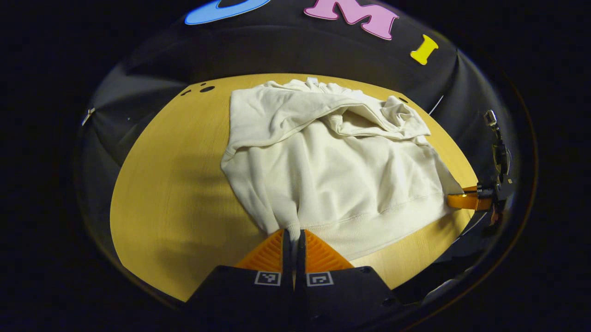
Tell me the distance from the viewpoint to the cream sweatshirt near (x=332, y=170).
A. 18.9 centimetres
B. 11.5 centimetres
A
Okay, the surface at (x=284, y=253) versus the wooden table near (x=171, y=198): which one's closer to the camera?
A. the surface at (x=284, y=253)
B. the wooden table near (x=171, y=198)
A
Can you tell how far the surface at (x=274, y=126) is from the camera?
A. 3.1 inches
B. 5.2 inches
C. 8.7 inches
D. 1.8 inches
C
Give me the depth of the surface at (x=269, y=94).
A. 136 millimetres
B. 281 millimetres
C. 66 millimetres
B
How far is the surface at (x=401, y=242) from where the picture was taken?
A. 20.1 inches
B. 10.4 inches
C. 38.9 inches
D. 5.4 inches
D
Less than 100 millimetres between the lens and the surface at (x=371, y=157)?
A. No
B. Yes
A
